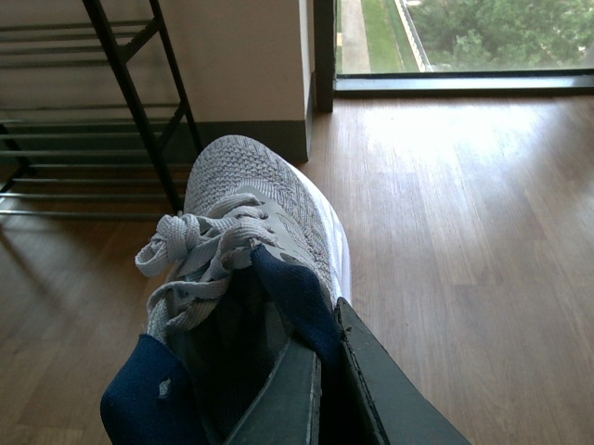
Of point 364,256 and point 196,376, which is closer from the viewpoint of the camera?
point 196,376

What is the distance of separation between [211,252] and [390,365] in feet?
0.23

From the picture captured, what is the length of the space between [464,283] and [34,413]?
2.495 feet

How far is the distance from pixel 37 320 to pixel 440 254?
31.07 inches

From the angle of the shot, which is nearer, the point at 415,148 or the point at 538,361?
the point at 538,361

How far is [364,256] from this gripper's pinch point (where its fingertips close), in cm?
65.5

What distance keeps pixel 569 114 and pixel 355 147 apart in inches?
27.20

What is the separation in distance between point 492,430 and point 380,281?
0.28 m

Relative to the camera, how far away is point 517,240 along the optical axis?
0.76 m

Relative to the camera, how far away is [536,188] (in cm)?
86.9

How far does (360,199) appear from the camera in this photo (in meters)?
0.86

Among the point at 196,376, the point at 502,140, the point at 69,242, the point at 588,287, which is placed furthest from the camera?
the point at 502,140

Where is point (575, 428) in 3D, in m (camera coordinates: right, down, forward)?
(0.392, 0.284, 0.515)

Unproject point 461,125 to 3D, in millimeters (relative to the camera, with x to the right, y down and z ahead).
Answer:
(495, -304, 1104)

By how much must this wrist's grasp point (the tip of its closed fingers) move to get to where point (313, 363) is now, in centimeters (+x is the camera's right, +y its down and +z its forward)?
(-0.5, 0.4, -2.9)

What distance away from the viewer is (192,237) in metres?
0.13

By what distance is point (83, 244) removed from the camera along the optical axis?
0.83m

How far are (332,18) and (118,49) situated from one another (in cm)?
60.2

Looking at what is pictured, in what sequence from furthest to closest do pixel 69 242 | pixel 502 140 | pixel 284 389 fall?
pixel 502 140 > pixel 69 242 > pixel 284 389

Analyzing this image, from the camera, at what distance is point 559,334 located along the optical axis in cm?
61.3

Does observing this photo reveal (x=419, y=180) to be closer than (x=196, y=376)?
No

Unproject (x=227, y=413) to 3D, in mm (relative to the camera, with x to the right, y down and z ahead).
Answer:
(-23, 61, 120)

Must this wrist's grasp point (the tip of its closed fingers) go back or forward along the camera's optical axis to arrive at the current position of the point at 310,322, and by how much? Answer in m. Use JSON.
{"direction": "back", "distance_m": 0.020}

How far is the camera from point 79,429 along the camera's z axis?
562 millimetres

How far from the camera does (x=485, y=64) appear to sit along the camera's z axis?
1229 mm

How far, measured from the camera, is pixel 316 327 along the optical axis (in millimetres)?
80

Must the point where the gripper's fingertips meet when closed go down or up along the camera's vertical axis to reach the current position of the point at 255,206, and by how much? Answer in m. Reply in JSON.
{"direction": "up", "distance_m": 0.030}
